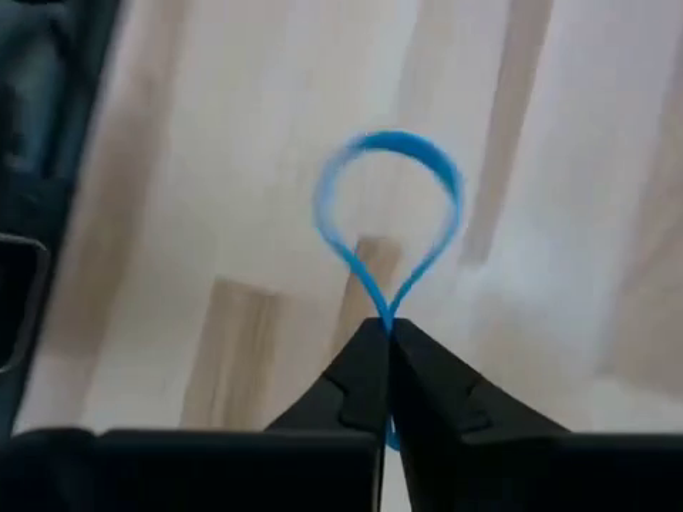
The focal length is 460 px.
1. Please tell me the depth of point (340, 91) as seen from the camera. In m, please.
Roughly 0.152 m.
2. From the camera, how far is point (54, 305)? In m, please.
Roughly 0.154 m.
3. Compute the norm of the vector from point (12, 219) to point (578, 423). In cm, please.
Roughly 18.9 cm.
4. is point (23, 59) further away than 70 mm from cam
Yes.
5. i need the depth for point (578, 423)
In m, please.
Roughly 0.147 m.
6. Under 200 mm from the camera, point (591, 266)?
Yes.
